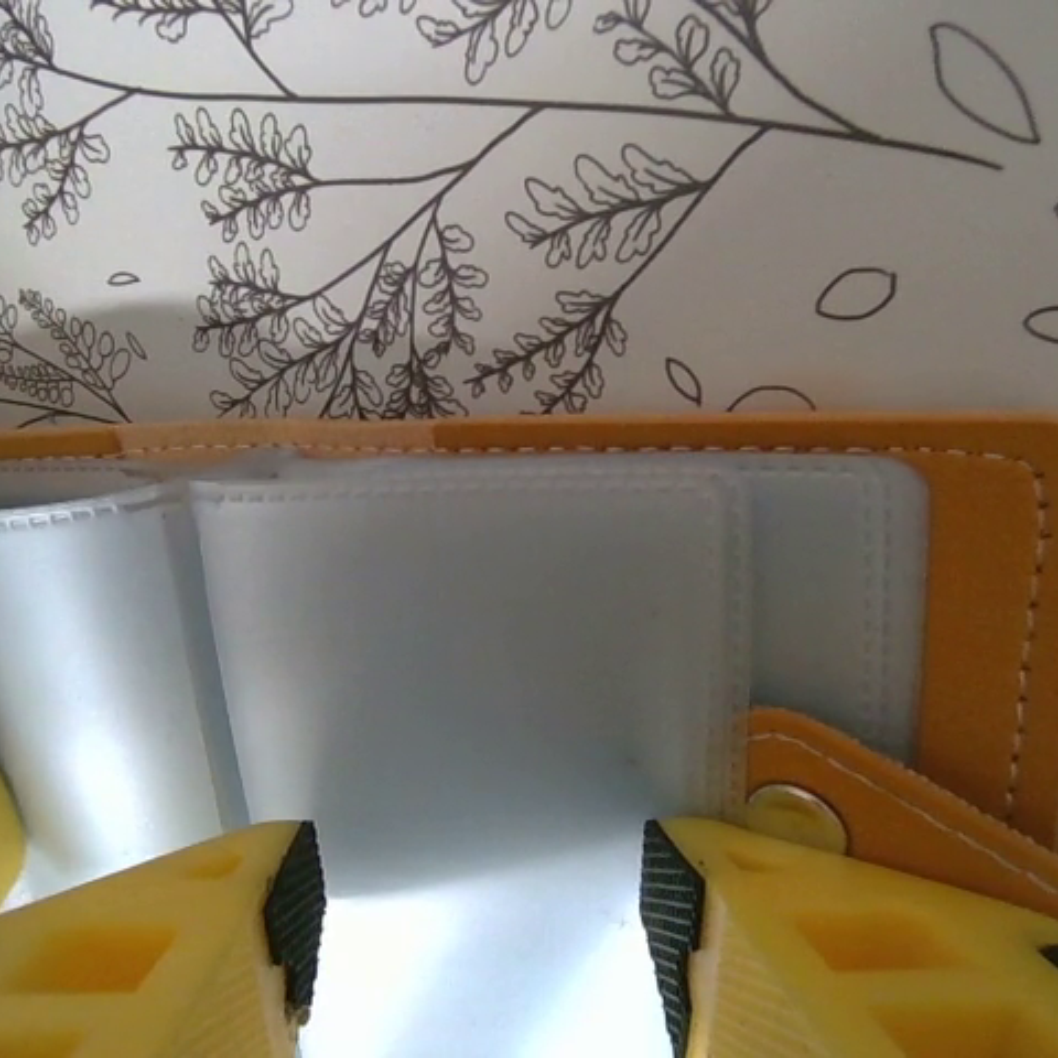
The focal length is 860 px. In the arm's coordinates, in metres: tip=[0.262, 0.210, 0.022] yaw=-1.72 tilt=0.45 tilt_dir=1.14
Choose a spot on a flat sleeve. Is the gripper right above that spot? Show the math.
Flat sleeve: at (472, 640)
Spot straight below the gripper: (496, 844)
Offset right in the image: about -0.003 m
Offset up in the image: about 0.025 m
Image right, in the arm's axes = (cos(yaw), sin(yaw)) = (cos(-1.72), sin(-1.72)) = (-0.149, -0.989)
Image up, in the arm's axes = (-sin(yaw), cos(yaw)) = (0.989, -0.149)
Move = offset right * image right + offset up * image up = -0.003 * (-0.149, -0.989) + 0.025 * (0.989, -0.149) = (0.025, -0.001) m
New position = tip + move = (0.262, 0.210) + (0.025, -0.001) = (0.287, 0.209) m
Distance to move = sqrt(0.025^2 + (-0.001)^2) = 0.025 m
Lined up (within 0.02 m)? 0.025 >= 0.02, so no
